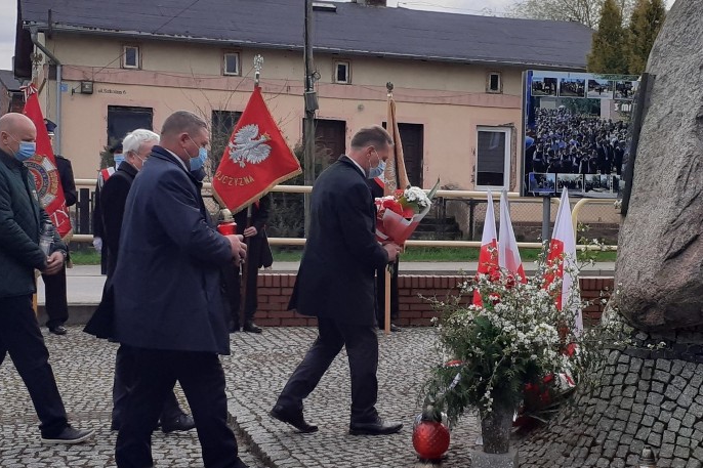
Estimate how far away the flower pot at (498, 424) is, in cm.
537.1
